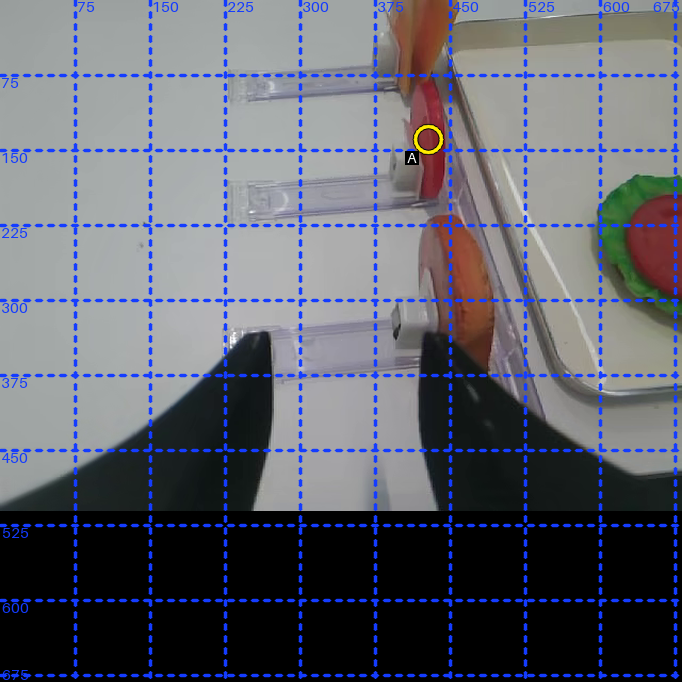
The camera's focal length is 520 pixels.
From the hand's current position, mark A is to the right.
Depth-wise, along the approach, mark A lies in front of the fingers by 24 cm.
